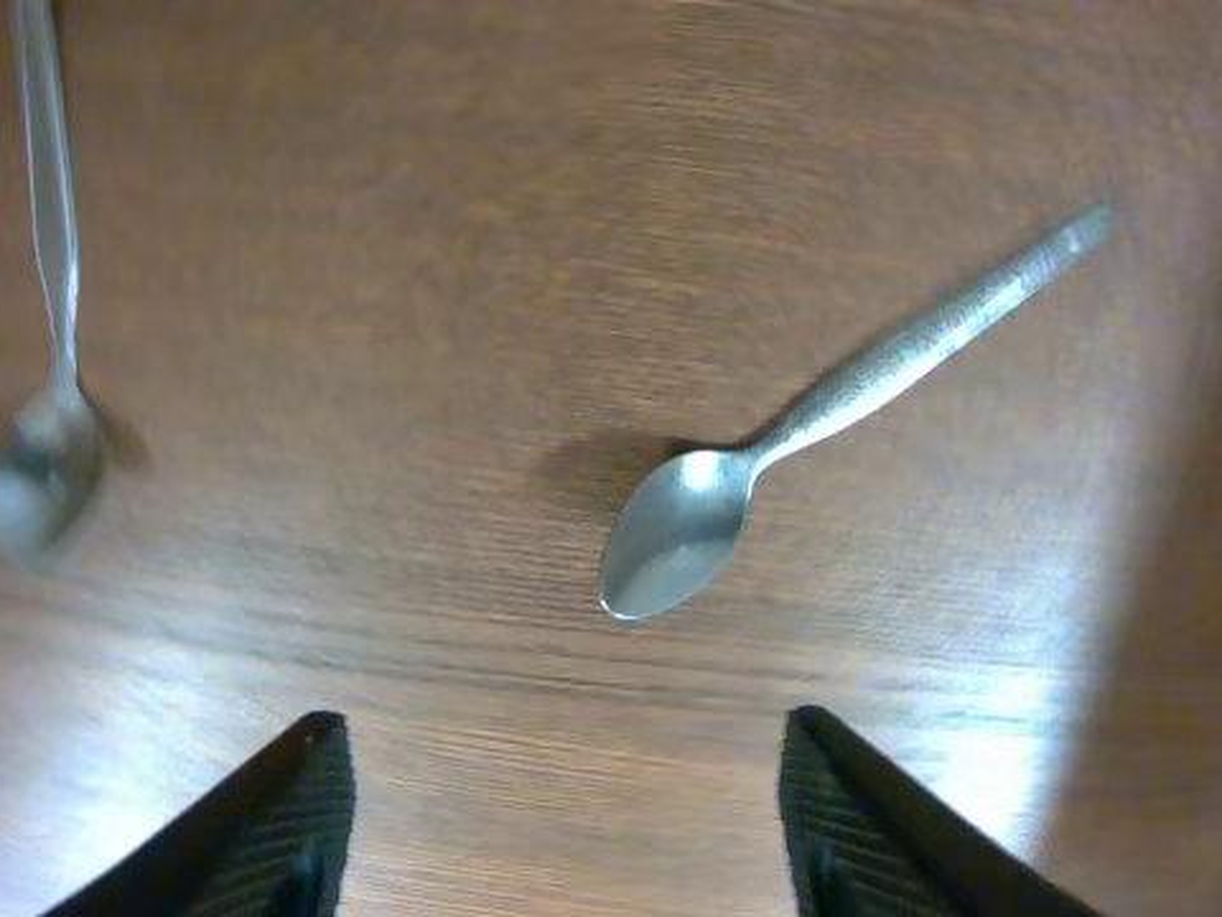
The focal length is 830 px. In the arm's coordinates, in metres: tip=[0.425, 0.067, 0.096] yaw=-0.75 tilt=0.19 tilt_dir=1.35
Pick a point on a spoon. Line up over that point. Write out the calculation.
Spoon: pixel (668, 548)
Where the gripper would land: (610, 478)
Offset right in the picture ≈ 0.014 m
Offset up in the picture ≈ -0.015 m
Picture right, in the arm's axes = (cos(yaw), sin(yaw)) = (cos(-0.75), sin(-0.75)) = (0.732, -0.682)
Picture up, in the arm's axes = (-sin(yaw), cos(yaw)) = (0.682, 0.732)
Move = offset right * picture right + offset up * picture up = 0.014 * (0.732, -0.682) + (-0.015) * (0.682, 0.732) = (0.000, -0.021) m
New position = tip + move = (0.425, 0.067) + (0.000, -0.021) = (0.425, 0.046) m
Distance to move = sqrt(0.000^2 + (-0.021)^2) = 0.021 m
Lined up before the move (within 0.02 m)? 0.021 >= 0.02, so no
